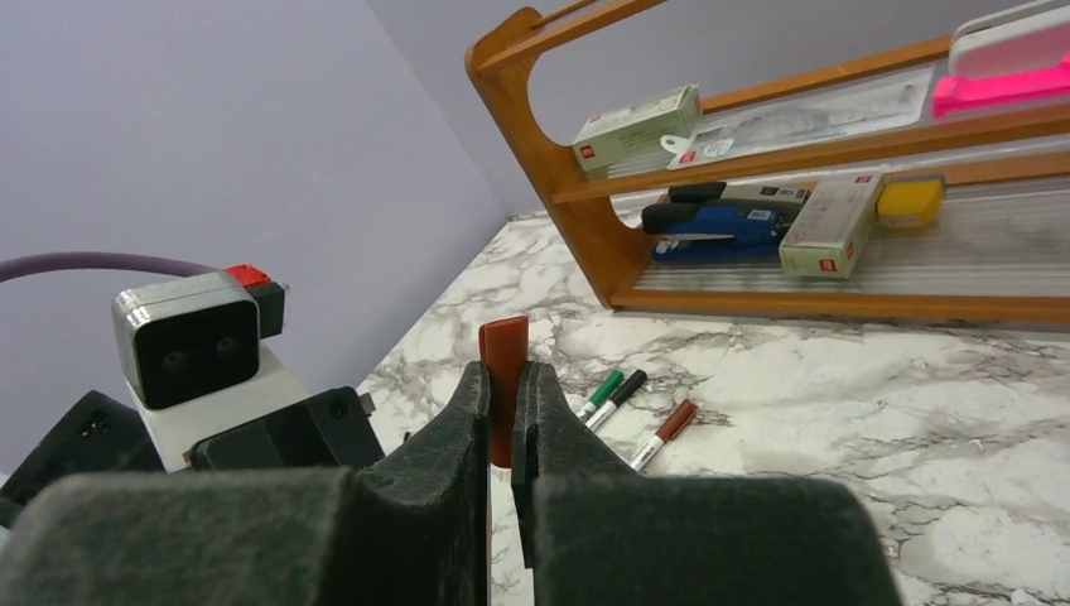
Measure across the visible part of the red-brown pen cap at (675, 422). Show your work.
Physical size ≈ 3.9 cm
Endpoints: (661, 438), (693, 403)
Apparent size = √((693 - 661)² + (438 - 403)²) = 47 px
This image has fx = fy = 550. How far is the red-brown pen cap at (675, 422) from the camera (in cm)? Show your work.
Distance from the camera = focal length · physical size / apparent size = 550 · 3.9 / 47 = 45.6 cm
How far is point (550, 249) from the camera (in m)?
0.815
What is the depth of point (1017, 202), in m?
0.446
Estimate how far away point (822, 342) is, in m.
0.442
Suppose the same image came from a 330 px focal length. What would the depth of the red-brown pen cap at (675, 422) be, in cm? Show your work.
Distance from the camera = focal length · physical size / apparent size = 330 · 3.9 / 47 = 27.4 cm
